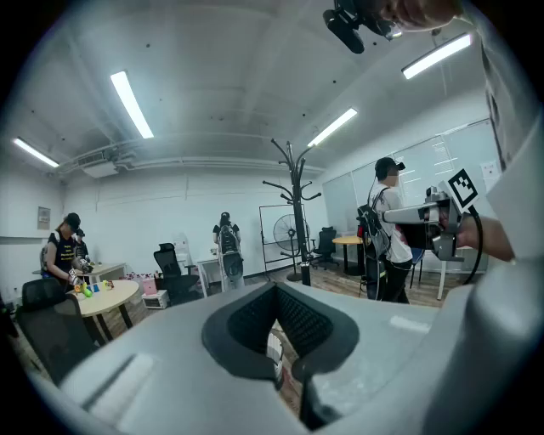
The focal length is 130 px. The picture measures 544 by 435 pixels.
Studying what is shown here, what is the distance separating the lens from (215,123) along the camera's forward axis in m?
2.33

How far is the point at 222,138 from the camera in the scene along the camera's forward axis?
257.2 cm

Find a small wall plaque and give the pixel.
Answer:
(44,217)

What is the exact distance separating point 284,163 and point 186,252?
2.96 metres

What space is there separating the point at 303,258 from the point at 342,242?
6.416 feet

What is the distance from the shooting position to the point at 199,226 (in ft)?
8.39

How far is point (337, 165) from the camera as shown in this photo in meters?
3.11

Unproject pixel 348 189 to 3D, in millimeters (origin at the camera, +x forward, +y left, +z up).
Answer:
(2934, -1893, 769)

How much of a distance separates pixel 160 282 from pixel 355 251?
4.28 metres

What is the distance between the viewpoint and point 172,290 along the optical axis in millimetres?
1582

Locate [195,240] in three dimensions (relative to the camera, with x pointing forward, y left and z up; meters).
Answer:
(2.491, 1.685, -0.448)

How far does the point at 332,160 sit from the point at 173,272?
456.0 centimetres

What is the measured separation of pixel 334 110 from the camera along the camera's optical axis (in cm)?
221.6

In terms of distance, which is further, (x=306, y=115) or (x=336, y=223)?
(x=336, y=223)

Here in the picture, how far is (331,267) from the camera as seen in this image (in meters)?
2.88

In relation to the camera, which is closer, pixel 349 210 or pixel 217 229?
pixel 217 229

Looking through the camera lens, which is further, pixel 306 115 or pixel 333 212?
pixel 333 212

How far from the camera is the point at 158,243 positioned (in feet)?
7.02
